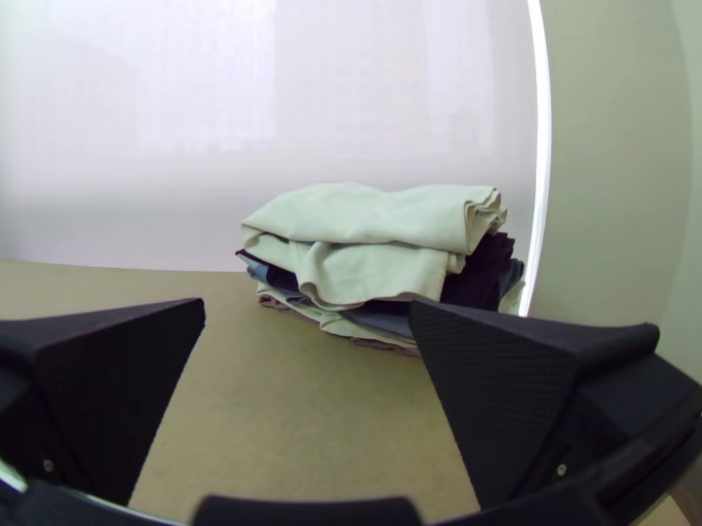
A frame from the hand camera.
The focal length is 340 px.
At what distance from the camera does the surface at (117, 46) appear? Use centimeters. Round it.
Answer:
It's roughly 43 cm from the lens.
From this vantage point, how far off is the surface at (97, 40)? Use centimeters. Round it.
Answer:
The camera is 42 cm from the surface at (97, 40).
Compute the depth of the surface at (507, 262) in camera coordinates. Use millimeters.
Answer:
Close to 309 mm.
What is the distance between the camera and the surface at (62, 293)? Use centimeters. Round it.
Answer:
Close to 39 cm.
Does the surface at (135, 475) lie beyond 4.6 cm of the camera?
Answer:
yes
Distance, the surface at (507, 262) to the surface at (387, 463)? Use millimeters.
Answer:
roughly 214 mm
